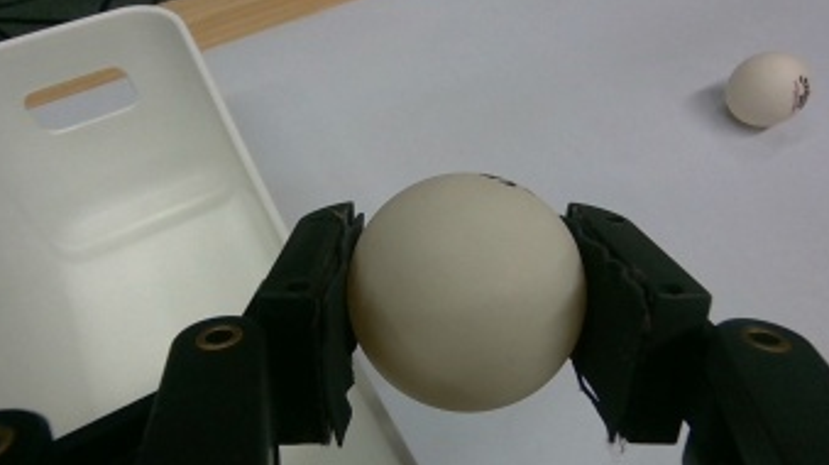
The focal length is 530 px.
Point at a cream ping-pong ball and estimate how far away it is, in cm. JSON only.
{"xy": [465, 294], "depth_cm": 7.6}
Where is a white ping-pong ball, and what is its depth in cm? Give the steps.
Position in the image: (769, 84)
Edges: (767, 52), (767, 126)
Size in pixels = 126 - 52 = 74 px
True size: about 3.9 cm
Distance = focal length * true size / size in pixels = 530 * 3.9 / 74 = 27.9 cm
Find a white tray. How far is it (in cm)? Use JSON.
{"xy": [96, 231], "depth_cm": 25.7}
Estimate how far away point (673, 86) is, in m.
0.321
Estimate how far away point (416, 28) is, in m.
0.350
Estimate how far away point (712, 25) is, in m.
0.353
